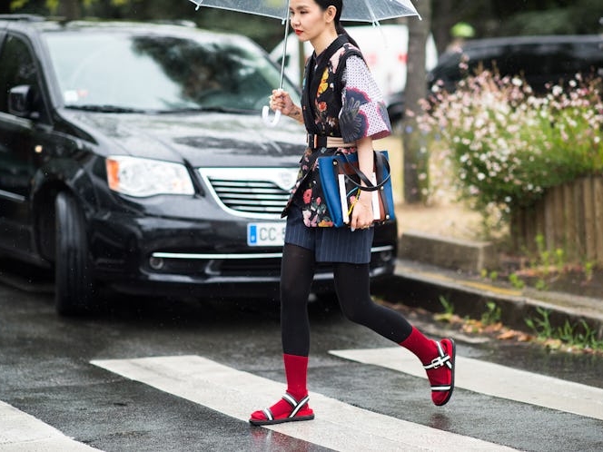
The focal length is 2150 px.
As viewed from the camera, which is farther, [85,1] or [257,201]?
[85,1]

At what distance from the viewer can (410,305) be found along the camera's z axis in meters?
14.4

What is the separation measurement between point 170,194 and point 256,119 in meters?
1.94

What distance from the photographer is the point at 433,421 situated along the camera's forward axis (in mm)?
8791

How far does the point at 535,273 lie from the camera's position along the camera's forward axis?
14366 millimetres

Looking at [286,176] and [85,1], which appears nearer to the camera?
[286,176]

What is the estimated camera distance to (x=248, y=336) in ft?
40.5

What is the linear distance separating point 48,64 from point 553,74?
96.1 ft

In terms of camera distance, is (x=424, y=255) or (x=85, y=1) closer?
(x=424, y=255)

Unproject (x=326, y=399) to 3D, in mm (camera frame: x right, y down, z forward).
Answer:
(110, 766, 9455)

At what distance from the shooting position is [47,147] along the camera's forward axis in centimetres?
1327

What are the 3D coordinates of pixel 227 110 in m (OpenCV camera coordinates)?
(-0.49, -0.76, 14.15)

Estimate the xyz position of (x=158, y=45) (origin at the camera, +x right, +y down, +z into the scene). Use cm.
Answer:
(-98, -123, 1469)

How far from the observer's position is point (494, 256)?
1461 centimetres

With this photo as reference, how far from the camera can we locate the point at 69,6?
957 inches

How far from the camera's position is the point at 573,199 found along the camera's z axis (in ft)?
47.9

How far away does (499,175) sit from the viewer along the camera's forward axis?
14813 millimetres

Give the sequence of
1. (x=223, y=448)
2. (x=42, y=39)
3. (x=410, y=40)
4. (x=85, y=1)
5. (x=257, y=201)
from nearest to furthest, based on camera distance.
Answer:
1. (x=223, y=448)
2. (x=257, y=201)
3. (x=42, y=39)
4. (x=410, y=40)
5. (x=85, y=1)

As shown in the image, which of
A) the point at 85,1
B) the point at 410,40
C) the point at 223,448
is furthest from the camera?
the point at 85,1

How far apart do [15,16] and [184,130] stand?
329 cm

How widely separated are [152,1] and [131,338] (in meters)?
60.0

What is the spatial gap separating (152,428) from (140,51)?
6450mm

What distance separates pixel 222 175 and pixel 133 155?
0.52m
